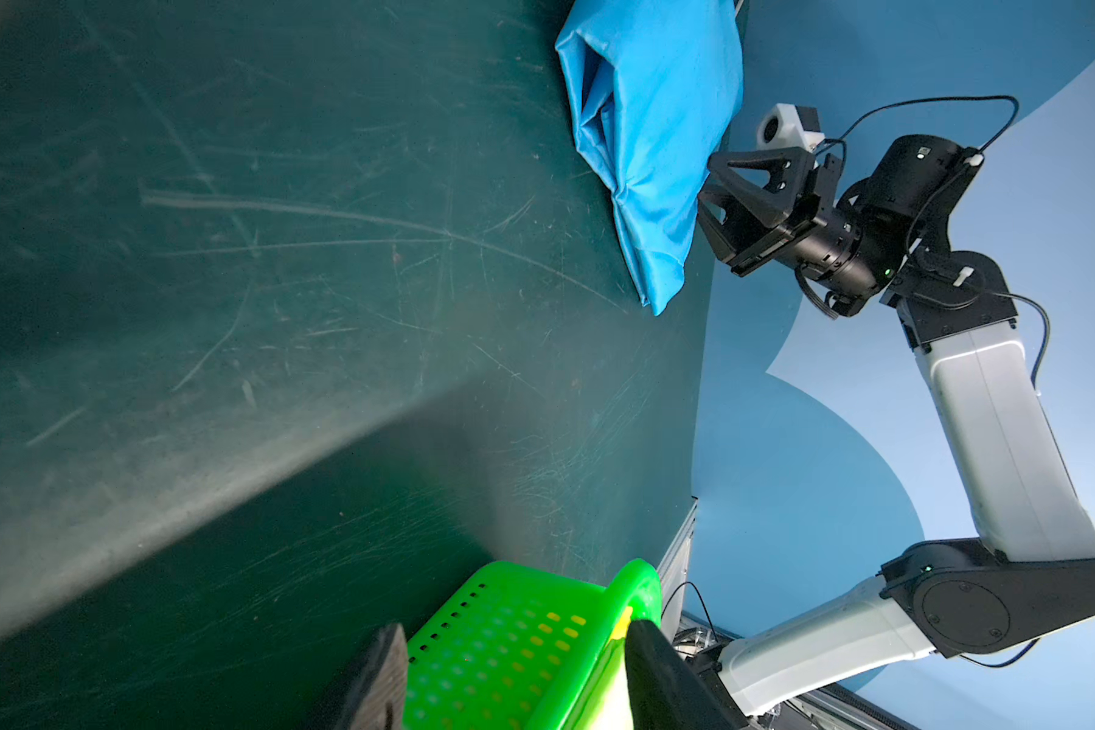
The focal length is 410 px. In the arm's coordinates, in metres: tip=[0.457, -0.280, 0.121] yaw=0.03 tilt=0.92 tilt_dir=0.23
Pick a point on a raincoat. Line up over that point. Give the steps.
Raincoat: at (649, 125)
Spot straight below the gripper: (309, 469)
Offset right in the image ≈ 0.233 m
Offset up in the image ≈ 0.143 m
Image right, in the arm's axes = (cos(yaw), sin(yaw)) = (cos(0.03), sin(0.03)) = (1.000, 0.030)
Image up, in the arm's axes = (-sin(yaw), cos(yaw)) = (-0.030, 1.000)
Move = offset right × image right + offset up × image up = 0.233 × (1.000, 0.030) + 0.143 × (-0.030, 1.000) = (0.229, 0.150) m
Target = tip + move = (0.457, -0.280) + (0.229, 0.150) = (0.686, -0.130) m
Length of the move = √(0.229² + 0.150²) = 0.274 m
Lined up to begin with (within 0.02 m)? 0.274 ≥ 0.02, so no
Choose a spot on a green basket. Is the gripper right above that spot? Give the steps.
Green basket: at (637, 582)
Spot straight below the gripper: (309, 469)
Offset right in the image ≈ 0.108 m
Offset up in the image ≈ -0.076 m
Image right, in the arm's axes = (cos(yaw), sin(yaw)) = (cos(0.03), sin(0.03)) = (1.000, 0.030)
Image up, in the arm's axes = (-sin(yaw), cos(yaw)) = (-0.030, 1.000)
Move = offset right × image right + offset up × image up = 0.108 × (1.000, 0.030) + (-0.076) × (-0.030, 1.000) = (0.110, -0.073) m
Target = tip + move = (0.457, -0.280) + (0.110, -0.073) = (0.567, -0.353) m
Length of the move = √(0.110² + (-0.073)²) = 0.132 m
Lined up (within 0.02 m)? 0.132 ≥ 0.02, so no
